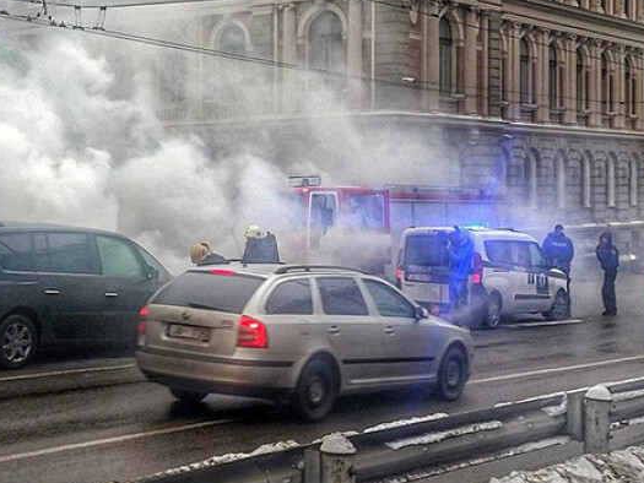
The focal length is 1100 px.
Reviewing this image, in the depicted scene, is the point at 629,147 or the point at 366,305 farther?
the point at 629,147

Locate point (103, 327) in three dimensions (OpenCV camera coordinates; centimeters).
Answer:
(-267, 106, 1340)

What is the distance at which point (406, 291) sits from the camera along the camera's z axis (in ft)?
63.3

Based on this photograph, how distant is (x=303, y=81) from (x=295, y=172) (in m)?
5.24

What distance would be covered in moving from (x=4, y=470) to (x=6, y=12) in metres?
15.3

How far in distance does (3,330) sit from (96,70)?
15.5 m

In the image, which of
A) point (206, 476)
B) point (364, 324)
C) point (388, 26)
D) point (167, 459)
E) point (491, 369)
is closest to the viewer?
point (206, 476)

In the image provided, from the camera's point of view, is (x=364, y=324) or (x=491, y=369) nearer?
(x=364, y=324)

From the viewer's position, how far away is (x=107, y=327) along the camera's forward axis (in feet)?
44.1

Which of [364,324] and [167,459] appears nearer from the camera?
[167,459]

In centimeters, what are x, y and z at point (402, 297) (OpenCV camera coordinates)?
(81, 56, 1102)

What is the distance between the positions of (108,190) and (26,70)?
3.29m

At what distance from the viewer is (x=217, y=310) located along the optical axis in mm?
9596

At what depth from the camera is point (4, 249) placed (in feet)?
41.3

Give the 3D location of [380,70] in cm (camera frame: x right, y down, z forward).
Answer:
(201, -584, 3751)

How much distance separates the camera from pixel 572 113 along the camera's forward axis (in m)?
48.8

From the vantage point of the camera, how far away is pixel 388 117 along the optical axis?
1440 inches

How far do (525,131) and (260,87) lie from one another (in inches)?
549

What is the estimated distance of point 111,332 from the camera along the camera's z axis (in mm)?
13521

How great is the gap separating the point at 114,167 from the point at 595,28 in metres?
31.8

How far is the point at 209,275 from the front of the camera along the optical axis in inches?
396

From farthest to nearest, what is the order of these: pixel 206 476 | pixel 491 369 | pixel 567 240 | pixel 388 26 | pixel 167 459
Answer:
1. pixel 388 26
2. pixel 567 240
3. pixel 491 369
4. pixel 167 459
5. pixel 206 476

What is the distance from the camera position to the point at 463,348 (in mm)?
11590
